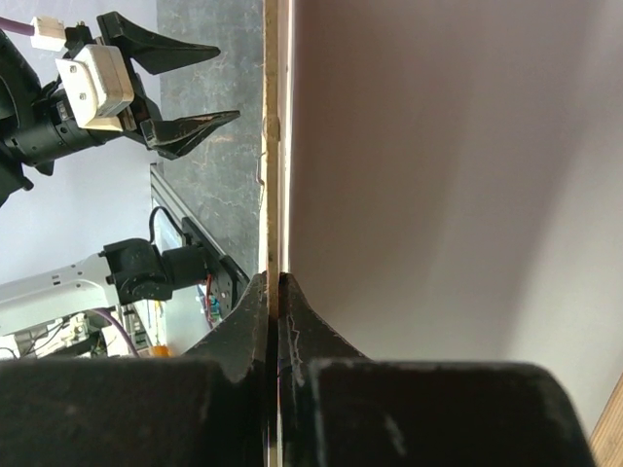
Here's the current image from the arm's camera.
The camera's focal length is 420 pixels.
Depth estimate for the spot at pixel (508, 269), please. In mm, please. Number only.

248

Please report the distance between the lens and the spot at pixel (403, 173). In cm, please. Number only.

29.3

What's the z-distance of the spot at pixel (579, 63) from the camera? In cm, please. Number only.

19.9

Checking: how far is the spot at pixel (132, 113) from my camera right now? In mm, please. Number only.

346

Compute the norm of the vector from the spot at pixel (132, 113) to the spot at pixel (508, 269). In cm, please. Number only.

30.6

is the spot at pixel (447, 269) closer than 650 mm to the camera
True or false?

True

